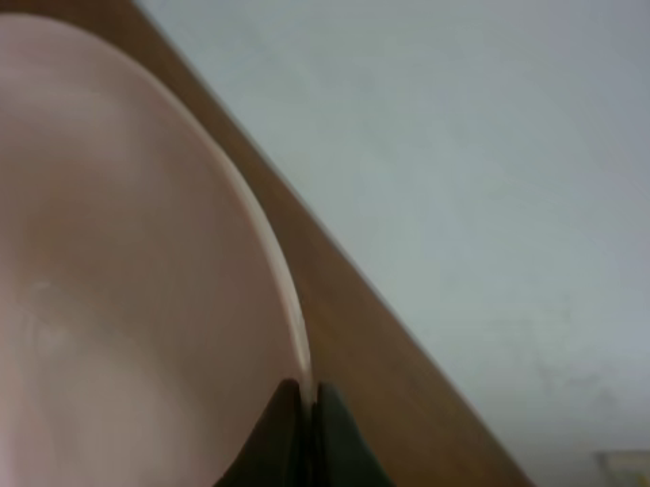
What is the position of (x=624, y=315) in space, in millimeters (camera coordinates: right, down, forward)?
(353, 85, 529)

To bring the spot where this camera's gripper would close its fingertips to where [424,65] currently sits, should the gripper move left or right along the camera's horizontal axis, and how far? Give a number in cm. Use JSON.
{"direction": "right", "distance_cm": 9.6}

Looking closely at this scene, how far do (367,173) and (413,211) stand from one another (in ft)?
0.232

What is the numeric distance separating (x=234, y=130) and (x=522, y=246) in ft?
1.154

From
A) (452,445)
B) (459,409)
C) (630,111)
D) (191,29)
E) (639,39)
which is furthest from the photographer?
(459,409)

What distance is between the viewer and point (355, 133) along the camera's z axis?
46.7 cm

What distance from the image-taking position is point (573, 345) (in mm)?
580

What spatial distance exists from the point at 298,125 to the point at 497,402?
52.9cm

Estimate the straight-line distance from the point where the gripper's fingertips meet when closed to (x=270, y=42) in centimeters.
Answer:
40.7

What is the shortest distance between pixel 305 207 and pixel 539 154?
26.4cm

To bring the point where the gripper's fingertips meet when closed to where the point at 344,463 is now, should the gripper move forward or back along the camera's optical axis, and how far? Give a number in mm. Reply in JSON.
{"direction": "back", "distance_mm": 34}

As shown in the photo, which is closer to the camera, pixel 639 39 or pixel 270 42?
pixel 639 39

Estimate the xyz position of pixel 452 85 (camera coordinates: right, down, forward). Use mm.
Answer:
(119, -148, 414)

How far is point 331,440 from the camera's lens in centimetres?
6.7

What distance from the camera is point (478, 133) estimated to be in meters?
0.437

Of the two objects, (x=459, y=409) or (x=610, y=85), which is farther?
(x=459, y=409)

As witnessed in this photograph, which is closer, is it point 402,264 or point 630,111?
point 630,111

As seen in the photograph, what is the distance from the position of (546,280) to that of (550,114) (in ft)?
0.680

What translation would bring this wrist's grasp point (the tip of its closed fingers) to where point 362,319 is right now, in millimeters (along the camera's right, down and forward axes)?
(52, 64, 475)

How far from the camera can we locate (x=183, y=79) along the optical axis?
0.454 metres

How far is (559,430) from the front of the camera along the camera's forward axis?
702mm

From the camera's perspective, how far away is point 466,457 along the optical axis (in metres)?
0.669

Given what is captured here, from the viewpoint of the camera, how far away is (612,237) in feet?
1.546

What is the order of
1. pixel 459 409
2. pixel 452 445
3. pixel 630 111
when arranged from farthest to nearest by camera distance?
1. pixel 459 409
2. pixel 452 445
3. pixel 630 111

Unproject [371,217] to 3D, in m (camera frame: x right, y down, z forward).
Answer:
(0.056, -0.032, 0.534)

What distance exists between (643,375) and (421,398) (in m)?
0.282

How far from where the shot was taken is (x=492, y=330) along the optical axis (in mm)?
602
